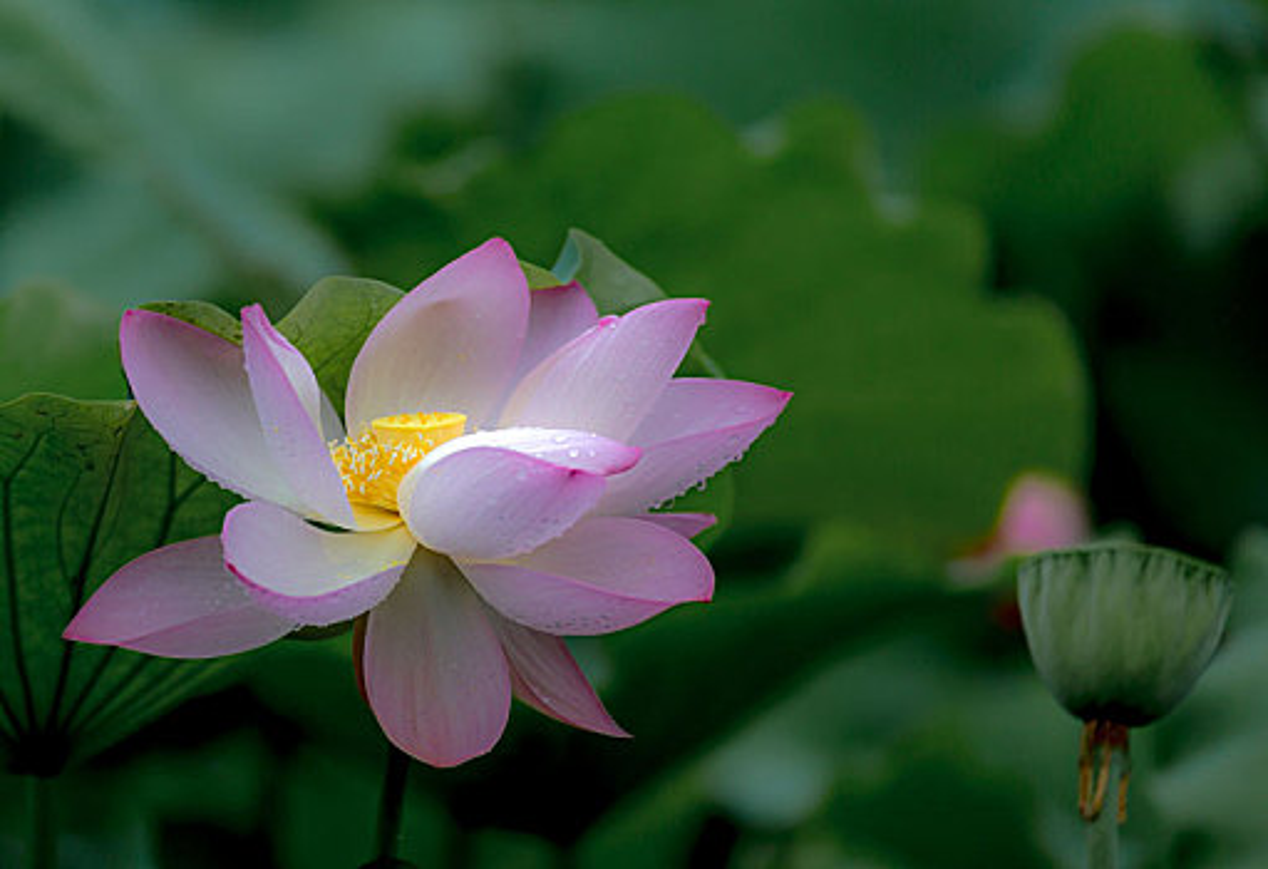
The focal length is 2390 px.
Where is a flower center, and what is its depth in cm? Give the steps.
Pixel: (390, 453)
Edge pixels: (343, 485), (457, 413)
Size in the image = √((457 - 343)² + (485 - 413)²) = 135 px
True size ≈ 4.2 cm
Depth = focal length · true size / size in the image = 2390 · 4.2 / 135 = 74.4 cm
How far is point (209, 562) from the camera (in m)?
0.703
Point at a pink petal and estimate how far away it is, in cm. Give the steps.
Pixel: (596, 577)
Edge pixels: (480, 592), (708, 564)
Size in the image = √((708 - 480)² + (592 - 564)²) = 230 px
True size ≈ 6.7 cm
Depth = focal length · true size / size in the image = 2390 · 6.7 / 230 = 69.6 cm
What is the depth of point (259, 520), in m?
0.673
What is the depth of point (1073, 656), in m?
0.754
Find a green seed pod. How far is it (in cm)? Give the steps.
Pixel: (1122, 626)
Edge pixels: (1023, 621), (1222, 629)
Size in the image = √((1222 - 1023)² + (629 - 621)²) = 199 px
True size ≈ 6.2 cm
Depth = focal length · true size / size in the image = 2390 · 6.2 / 199 = 74.5 cm
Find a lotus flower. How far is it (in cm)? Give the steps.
Pixel: (437, 492)
Edge pixels: (75, 616), (785, 403)
Size in the image = √((785 - 75)² + (616 - 403)²) = 741 px
True size ≈ 21.8 cm
Depth = focal length · true size / size in the image = 2390 · 21.8 / 741 = 70.3 cm
